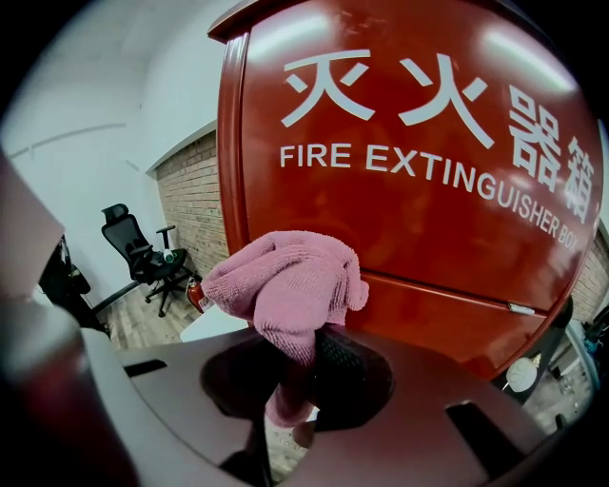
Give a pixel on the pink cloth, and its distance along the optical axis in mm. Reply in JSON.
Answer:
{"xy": [285, 284], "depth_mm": 75}

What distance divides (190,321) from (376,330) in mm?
1612

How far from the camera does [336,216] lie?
0.235ft

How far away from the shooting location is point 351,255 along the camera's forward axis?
90 mm

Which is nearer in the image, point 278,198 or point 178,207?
point 278,198

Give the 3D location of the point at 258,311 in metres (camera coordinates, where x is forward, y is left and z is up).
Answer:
(0.074, 0.024, -0.034)

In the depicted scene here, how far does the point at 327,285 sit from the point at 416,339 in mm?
90

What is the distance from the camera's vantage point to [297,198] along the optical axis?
7.6 centimetres

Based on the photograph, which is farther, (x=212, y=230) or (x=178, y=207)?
(x=178, y=207)

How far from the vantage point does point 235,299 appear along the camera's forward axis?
3.10 inches

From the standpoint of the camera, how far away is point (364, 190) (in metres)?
0.060

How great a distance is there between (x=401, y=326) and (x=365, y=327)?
3.2cm

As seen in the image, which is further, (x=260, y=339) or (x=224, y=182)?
(x=224, y=182)

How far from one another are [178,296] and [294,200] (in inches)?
76.70

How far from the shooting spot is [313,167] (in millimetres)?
66

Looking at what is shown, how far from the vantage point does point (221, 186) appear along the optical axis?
0.316 ft

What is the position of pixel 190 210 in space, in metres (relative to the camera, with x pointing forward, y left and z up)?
(1.075, 0.996, 0.345)

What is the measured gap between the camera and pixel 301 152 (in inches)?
2.54
